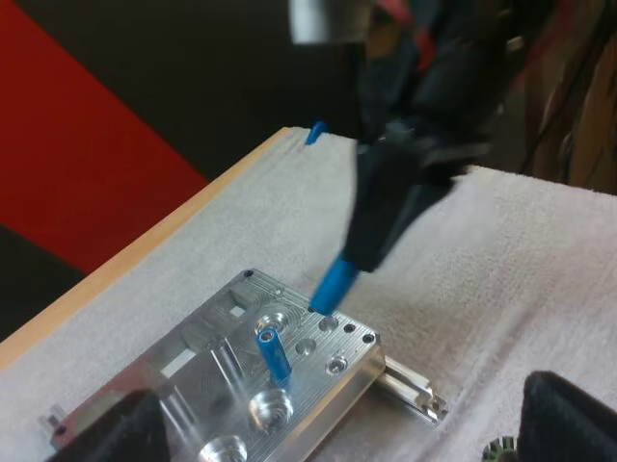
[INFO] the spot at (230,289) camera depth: 56.9 cm.
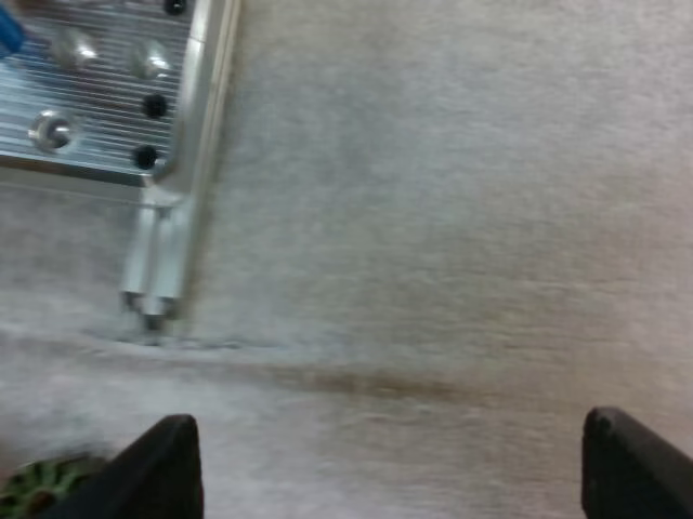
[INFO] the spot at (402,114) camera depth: 32.9 cm.
